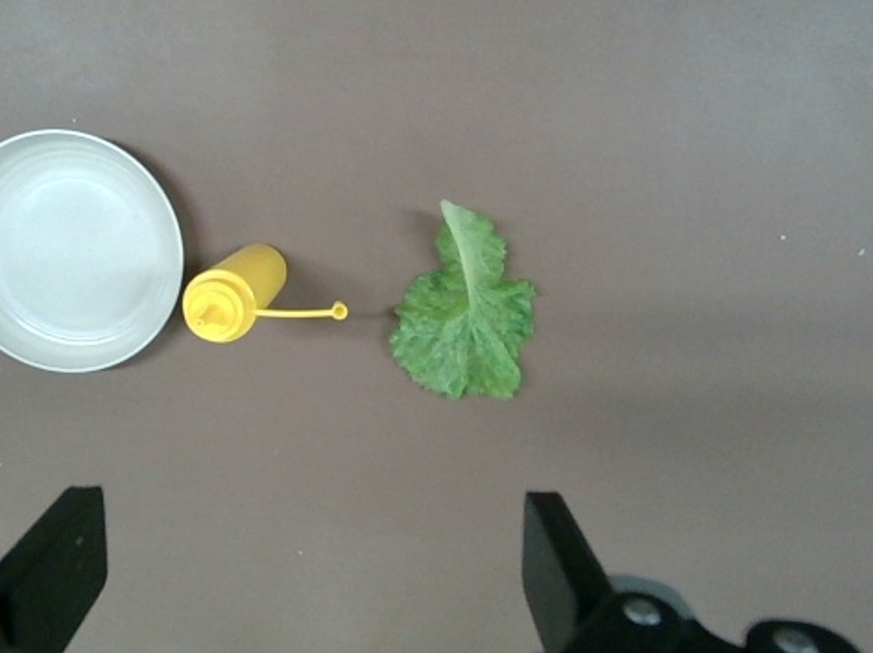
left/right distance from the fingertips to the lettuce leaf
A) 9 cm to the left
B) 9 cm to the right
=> B
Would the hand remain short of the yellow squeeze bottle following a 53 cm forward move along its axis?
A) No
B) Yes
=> A
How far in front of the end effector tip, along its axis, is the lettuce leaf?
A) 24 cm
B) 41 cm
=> B
